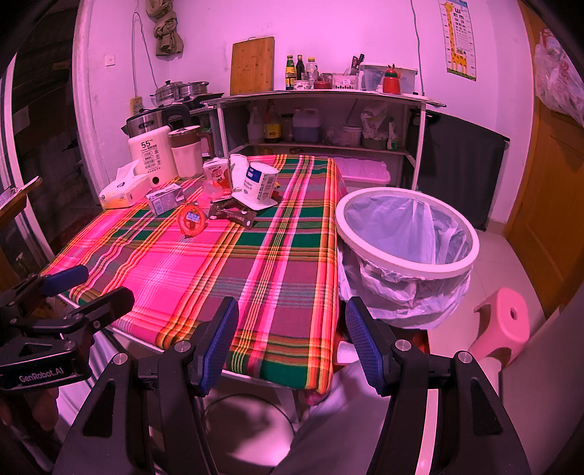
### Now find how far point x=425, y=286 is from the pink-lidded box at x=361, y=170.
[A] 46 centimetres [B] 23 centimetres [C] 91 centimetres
[C] 91 centimetres

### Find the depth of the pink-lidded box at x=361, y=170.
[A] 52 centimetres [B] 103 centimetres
[B] 103 centimetres

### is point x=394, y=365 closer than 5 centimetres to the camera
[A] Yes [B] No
[B] No

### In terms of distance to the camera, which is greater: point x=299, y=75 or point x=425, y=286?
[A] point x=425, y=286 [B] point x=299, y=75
[B] point x=299, y=75

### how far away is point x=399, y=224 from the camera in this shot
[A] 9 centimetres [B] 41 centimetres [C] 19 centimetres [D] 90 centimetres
[B] 41 centimetres

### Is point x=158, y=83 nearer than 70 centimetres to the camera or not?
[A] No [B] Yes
[A] No

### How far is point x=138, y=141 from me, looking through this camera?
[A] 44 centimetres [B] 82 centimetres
[A] 44 centimetres

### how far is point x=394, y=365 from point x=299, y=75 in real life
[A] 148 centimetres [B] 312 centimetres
[A] 148 centimetres

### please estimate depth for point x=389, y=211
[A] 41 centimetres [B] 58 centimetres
[A] 41 centimetres

